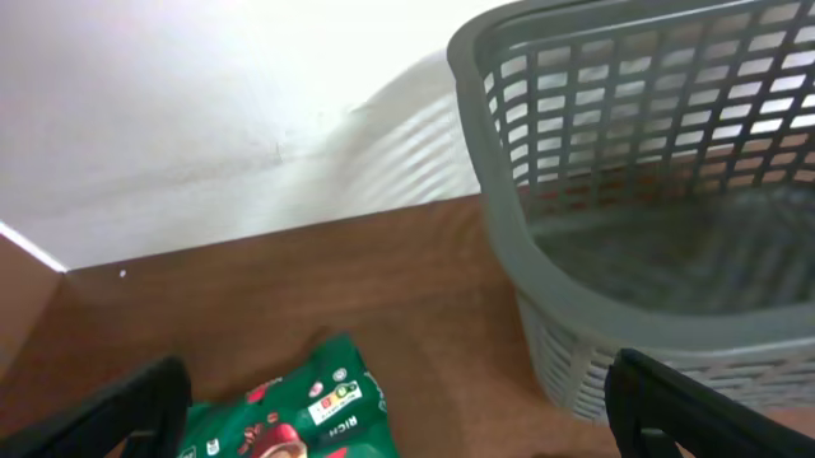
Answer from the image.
Query: lateral/vertical alignment correction for the green packet
Result: left by 8.3 centimeters, down by 23.3 centimeters
Query: Distance from the jaw tips to the green packet along the approach axis?
Result: 18.1 centimeters
